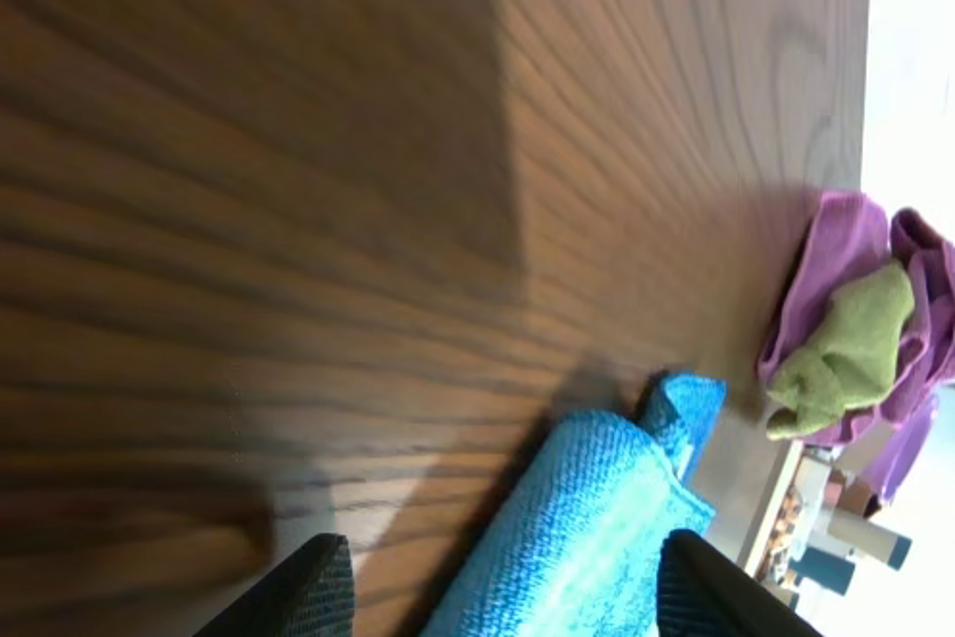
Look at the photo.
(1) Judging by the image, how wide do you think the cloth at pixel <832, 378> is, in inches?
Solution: roughly 2.3 inches
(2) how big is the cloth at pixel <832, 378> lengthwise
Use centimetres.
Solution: 14.1 centimetres.
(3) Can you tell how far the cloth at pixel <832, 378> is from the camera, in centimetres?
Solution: Maybe 39.9 centimetres.
